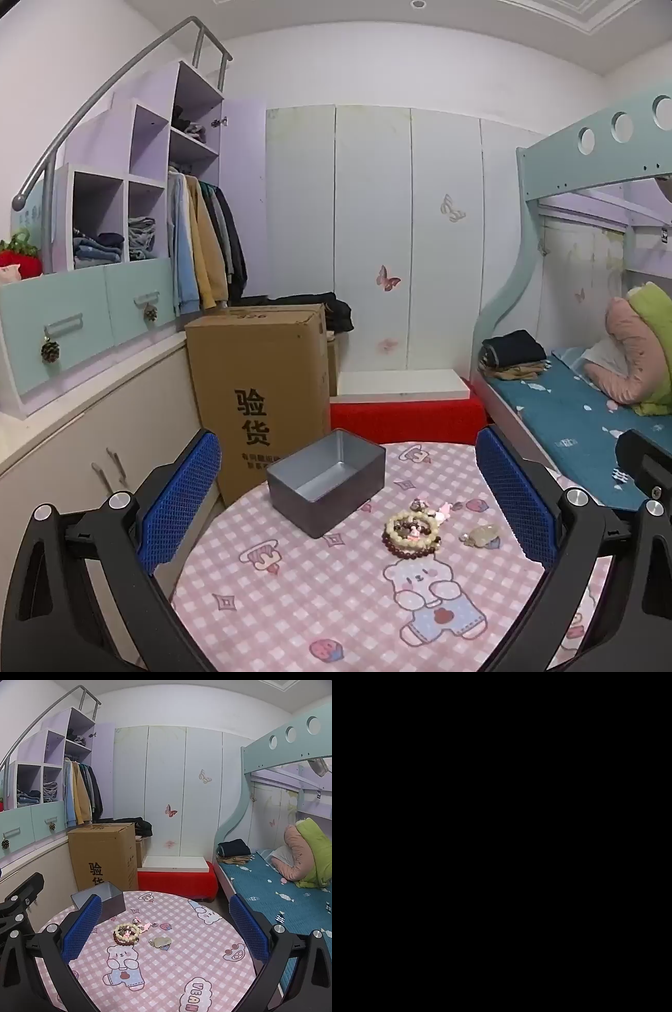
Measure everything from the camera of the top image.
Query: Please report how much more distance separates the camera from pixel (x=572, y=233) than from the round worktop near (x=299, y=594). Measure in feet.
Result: 3.9 ft
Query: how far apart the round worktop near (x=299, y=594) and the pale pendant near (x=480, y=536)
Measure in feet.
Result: 0.7 ft
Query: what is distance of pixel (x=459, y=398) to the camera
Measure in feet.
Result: 4.7 ft
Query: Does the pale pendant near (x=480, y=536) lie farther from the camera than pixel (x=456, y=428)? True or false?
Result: False
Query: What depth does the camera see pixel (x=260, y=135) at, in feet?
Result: 4.6 ft
